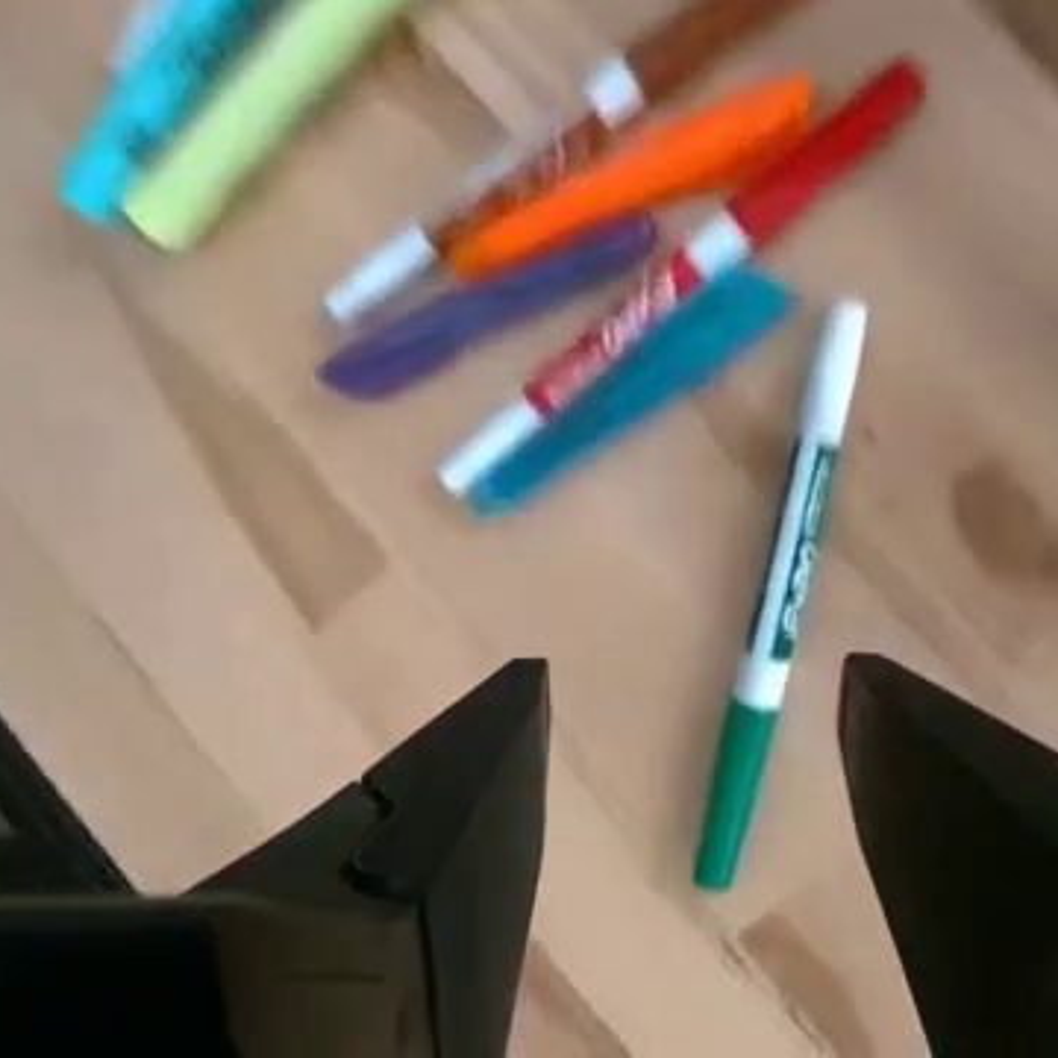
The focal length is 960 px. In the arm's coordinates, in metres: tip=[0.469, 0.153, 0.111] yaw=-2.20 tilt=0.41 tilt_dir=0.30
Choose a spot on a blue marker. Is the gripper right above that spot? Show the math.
Blue marker: pixel (180, 74)
Where the gripper would land: (813, 564)
Error right in the image ≈ -0.149 m
Error up in the image ≈ 0.112 m
Image right, in the arm's axes = (cos(yaw), sin(yaw)) = (cos(-2.20), sin(-2.20)) = (-0.589, -0.808)
Image up, in the arm's axes = (-sin(yaw), cos(yaw)) = (0.808, -0.589)
Move = error right · image right + error up · image up = -0.149 · (-0.589, -0.808) + 0.112 · (0.808, -0.589) = (0.178, 0.054) m
New position = tip + move = (0.469, 0.153) + (0.178, 0.054) = (0.647, 0.207) m
Length of the move = √(0.178² + 0.054²) = 0.186 m
Lined up (within 0.02 m)? 0.186 ≥ 0.02, so no
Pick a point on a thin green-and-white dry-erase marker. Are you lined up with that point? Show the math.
Thin green-and-white dry-erase marker: pixel (762, 674)
Where the gripper would land: (813, 564)
Error right in the image ≈ -0.010 m
Error up in the image ≈ -0.026 m
Image right, in the arm's axes = (cos(yaw), sin(yaw)) = (cos(-2.20), sin(-2.20)) = (-0.589, -0.808)
Image up, in the arm's axes = (-sin(yaw), cos(yaw)) = (0.808, -0.589)
Move = error right · image right + error up · image up = -0.010 · (-0.589, -0.808) + (-0.026) · (0.808, -0.589) = (-0.015, 0.023) m
New position = tip + move = (0.469, 0.153) + (-0.015, 0.023) = (0.454, 0.176) m
Length of the move = √((-0.015)² + 0.023²) = 0.027 m
Lined up (within 0.02 m)? 0.027 ≥ 0.02, so no
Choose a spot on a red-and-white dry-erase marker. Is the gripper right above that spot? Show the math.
Red-and-white dry-erase marker: pixel (768, 204)
Where the gripper would land: (813, 564)
Error right in the image ≈ -0.011 m
Error up in the image ≈ 0.076 m
Image right, in the arm's axes = (cos(yaw), sin(yaw)) = (cos(-2.20), sin(-2.20)) = (-0.589, -0.808)
Image up, in the arm's axes = (-sin(yaw), cos(yaw)) = (0.808, -0.589)
Move = error right · image right + error up · image up = -0.011 · (-0.589, -0.808) + 0.076 · (0.808, -0.589) = (0.068, -0.036) m
New position = tip + move = (0.469, 0.153) + (0.068, -0.036) = (0.537, 0.117) m
Length of the move = √(0.068² + (-0.036)²) = 0.077 m
Lined up (within 0.02 m)? 0.077 ≥ 0.02, so no
